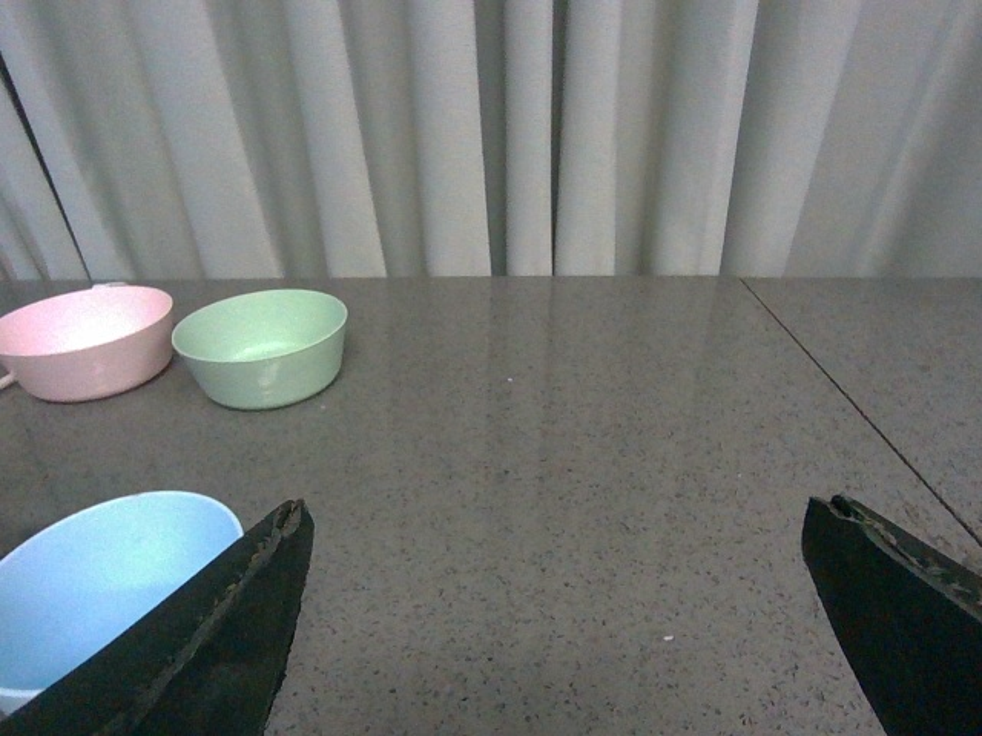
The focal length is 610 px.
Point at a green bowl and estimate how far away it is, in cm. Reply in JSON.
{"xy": [240, 371], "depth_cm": 37.7}
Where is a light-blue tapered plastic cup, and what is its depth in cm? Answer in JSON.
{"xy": [100, 568], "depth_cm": 21.8}
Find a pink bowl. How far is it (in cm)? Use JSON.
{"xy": [59, 364], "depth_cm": 39.2}
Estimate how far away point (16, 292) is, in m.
0.608
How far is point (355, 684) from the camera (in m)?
0.237
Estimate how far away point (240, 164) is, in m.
0.565
